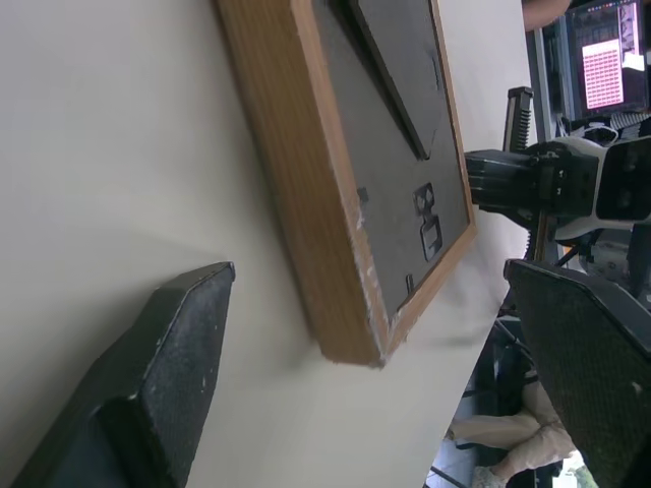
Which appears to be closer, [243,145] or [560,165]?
[243,145]

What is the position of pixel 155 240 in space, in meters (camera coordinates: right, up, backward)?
(-0.037, 0.001, -0.088)

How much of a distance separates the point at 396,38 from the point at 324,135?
0.066 m

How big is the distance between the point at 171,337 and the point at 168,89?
5.8cm

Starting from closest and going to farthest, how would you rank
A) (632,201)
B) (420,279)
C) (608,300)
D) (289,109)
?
(608,300) → (289,109) → (420,279) → (632,201)

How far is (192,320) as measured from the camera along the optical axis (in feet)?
0.241

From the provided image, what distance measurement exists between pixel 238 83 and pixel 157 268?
0.053 meters

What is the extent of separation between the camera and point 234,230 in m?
0.104

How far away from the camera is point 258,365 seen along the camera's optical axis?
0.360 ft

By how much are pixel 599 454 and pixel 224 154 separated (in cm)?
10.0

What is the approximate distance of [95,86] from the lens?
0.260ft

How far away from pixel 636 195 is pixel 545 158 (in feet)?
0.159

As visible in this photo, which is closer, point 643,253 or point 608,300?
point 608,300

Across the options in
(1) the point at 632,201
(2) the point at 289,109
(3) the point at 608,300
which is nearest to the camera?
(3) the point at 608,300

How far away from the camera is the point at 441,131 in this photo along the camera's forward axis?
18.3 cm

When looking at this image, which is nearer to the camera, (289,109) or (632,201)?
(289,109)

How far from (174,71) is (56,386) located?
71 millimetres

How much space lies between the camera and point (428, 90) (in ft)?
0.544

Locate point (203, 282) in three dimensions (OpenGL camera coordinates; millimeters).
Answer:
(-24, -7, -79)

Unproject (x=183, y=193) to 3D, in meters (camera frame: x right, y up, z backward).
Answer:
(-0.033, 0.012, -0.094)

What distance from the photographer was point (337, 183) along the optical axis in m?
0.098

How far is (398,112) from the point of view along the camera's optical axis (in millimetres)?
142

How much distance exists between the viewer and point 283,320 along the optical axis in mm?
118
